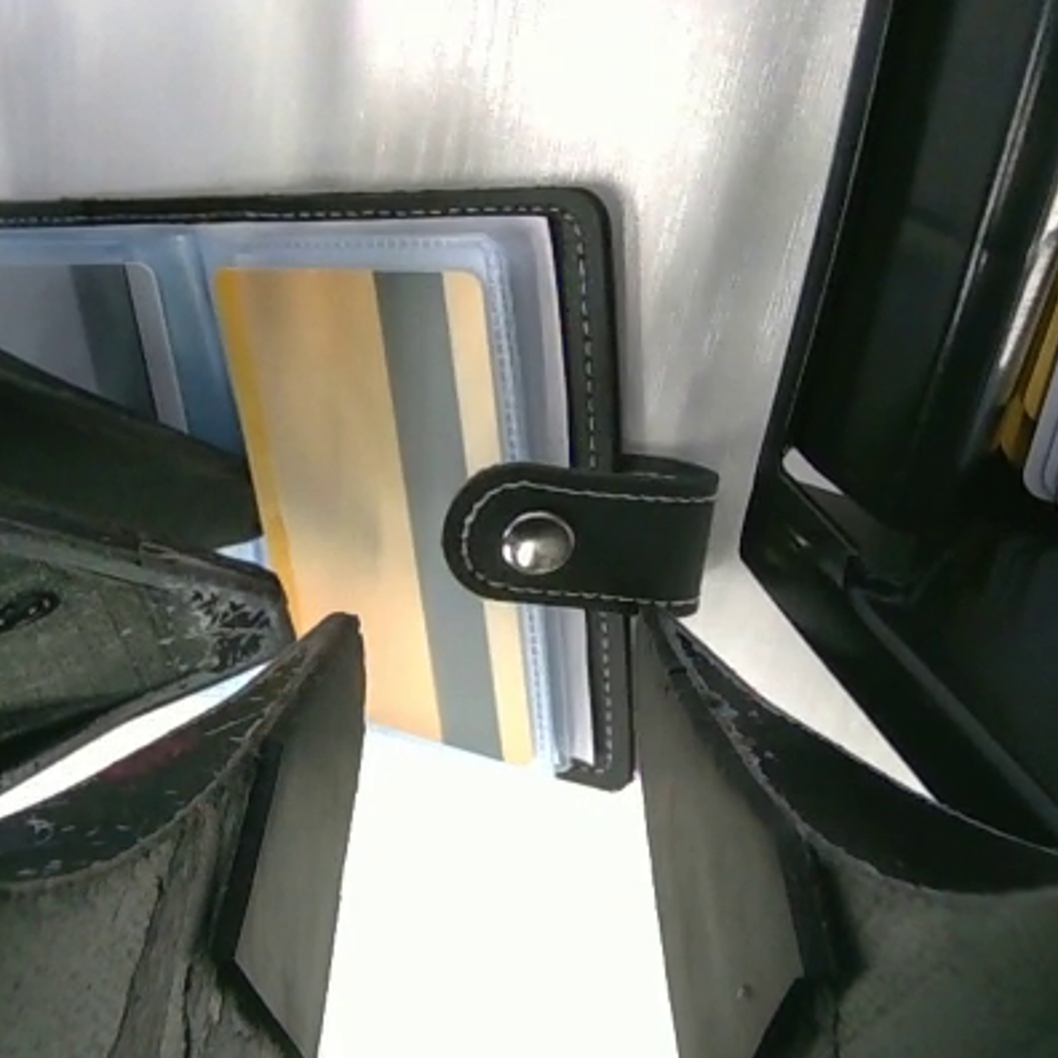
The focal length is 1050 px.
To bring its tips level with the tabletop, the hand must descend 3.2cm.
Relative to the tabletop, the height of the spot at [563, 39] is 0.0cm.
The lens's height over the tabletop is 14.6cm.
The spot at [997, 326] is 3.6cm above the tabletop.
